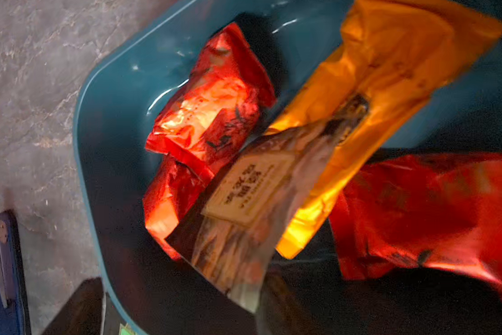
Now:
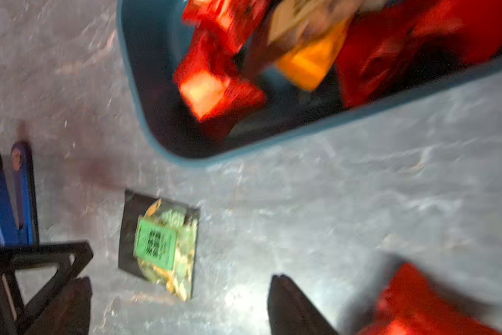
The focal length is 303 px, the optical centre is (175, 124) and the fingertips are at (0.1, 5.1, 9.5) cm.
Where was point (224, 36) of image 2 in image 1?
[197, 165]
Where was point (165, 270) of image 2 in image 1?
out of view
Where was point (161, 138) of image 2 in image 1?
[121, 296]
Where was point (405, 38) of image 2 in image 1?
[414, 263]
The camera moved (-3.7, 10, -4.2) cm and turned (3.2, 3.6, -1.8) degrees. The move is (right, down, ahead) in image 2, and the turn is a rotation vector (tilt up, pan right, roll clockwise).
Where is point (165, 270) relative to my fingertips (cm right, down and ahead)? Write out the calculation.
Same point in image 1: out of view, so can't triangulate
Estimated depth: about 28.8 cm
Right of the camera: about -1.0 cm
Down from the camera: about 12.9 cm
Offset = (right, down, depth) - fingertips = (-1.0, 12.9, 28.8) - (0.1, 5.1, 9.5) = (-1.1, 7.8, 19.3) cm
If I closed now, would that point be between the fingertips? no
